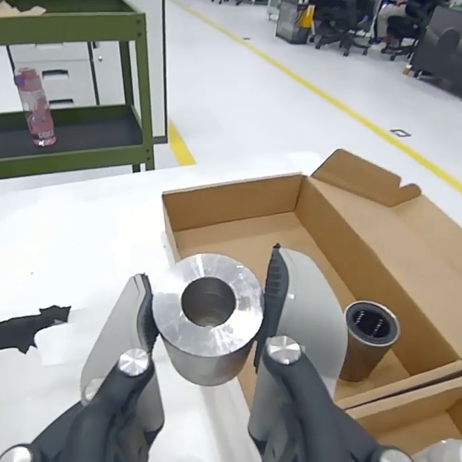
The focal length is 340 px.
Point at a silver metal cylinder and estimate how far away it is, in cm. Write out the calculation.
Pixel: (208, 301)
Edge pixels: (154, 319), (261, 319)
Size in the image = 261 − 154 = 107 px
Real size ≈ 3.5 cm
Depth = focal length × real size ÷ size in the image = 340 × 3.5 ÷ 107 = 11.1 cm
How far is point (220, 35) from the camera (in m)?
3.89
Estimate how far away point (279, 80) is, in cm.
285.2
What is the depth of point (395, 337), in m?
0.29
